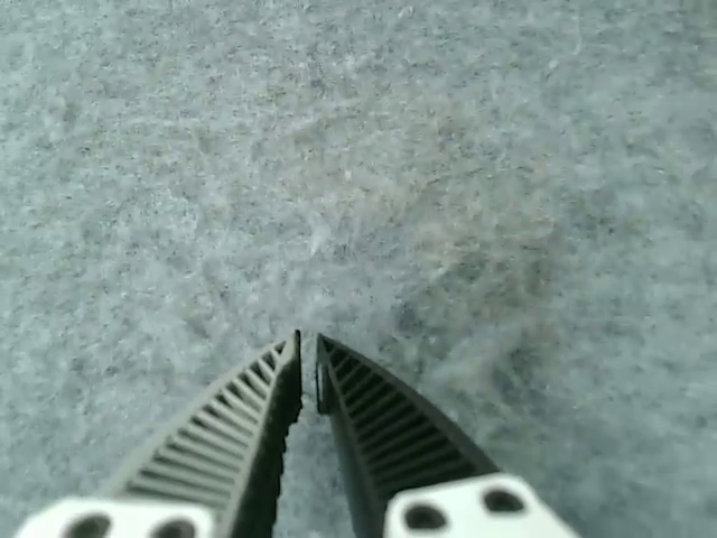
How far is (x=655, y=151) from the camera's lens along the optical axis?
164 millimetres

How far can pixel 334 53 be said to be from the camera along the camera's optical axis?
18.2 cm

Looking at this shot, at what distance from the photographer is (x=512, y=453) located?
0.453 ft

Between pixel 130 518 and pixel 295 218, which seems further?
pixel 295 218

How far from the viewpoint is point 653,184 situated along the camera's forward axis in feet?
0.526

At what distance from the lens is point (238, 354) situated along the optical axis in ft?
0.491

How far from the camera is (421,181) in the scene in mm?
165

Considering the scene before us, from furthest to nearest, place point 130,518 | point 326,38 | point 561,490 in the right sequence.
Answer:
point 326,38, point 561,490, point 130,518

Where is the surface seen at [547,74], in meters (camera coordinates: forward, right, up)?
(0.175, 0.066, 0.068)

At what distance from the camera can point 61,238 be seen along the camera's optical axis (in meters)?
0.165

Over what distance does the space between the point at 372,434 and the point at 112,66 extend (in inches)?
6.52

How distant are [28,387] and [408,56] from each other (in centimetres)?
16.3

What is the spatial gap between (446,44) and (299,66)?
0.053 metres

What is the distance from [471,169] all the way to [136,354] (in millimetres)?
119

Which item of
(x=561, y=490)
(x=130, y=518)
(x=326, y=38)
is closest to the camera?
(x=130, y=518)

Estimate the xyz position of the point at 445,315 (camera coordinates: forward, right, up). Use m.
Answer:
(0.150, 0.026, -0.013)

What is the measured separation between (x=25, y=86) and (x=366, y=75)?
12.6 centimetres

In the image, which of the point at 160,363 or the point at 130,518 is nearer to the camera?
the point at 130,518

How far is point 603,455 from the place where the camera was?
137 mm

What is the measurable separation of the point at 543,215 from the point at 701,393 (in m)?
0.066

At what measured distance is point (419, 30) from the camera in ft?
0.603

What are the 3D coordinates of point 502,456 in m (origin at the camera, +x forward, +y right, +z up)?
(0.138, 0.039, -0.050)
